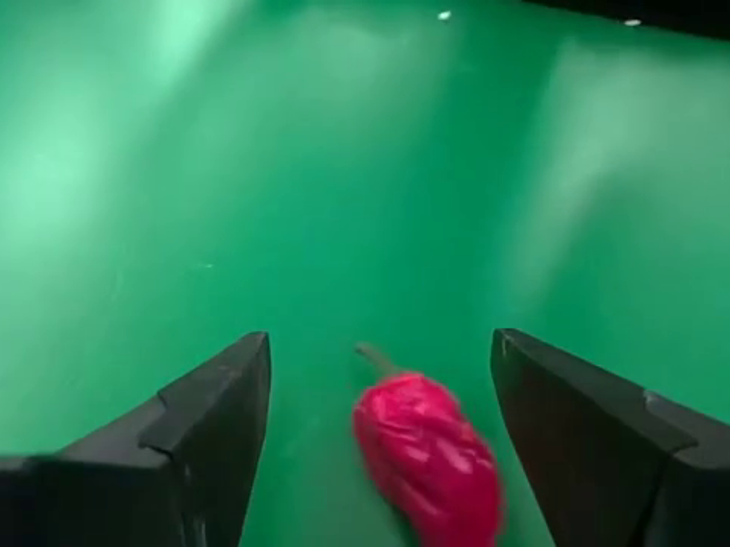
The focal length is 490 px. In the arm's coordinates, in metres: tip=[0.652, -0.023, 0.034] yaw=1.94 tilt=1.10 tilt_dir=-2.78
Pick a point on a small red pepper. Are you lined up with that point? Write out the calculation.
Small red pepper: pixel (426, 455)
Where the gripper would land if lowered straight down: (365, 395)
Gap right in the image ≈ 0.013 m
Gap up in the image ≈ -0.016 m
Image right, in the arm's axes = (cos(yaw), sin(yaw)) = (cos(1.94), sin(1.94)) = (-0.361, 0.933)
Image up, in the arm's axes = (-sin(yaw), cos(yaw)) = (-0.933, -0.361)
Move = gap right × image right + gap up × image up = 0.013 × (-0.361, 0.933) + (-0.016) × (-0.933, -0.361) = (0.010, 0.018) m
Goal = tip + move = (0.652, -0.023) + (0.010, 0.018) = (0.662, -0.005) m
Distance to move = √(0.010² + 0.018²) = 0.021 m
Lined up (within 0.02 m)? 0.021 ≥ 0.02, so no
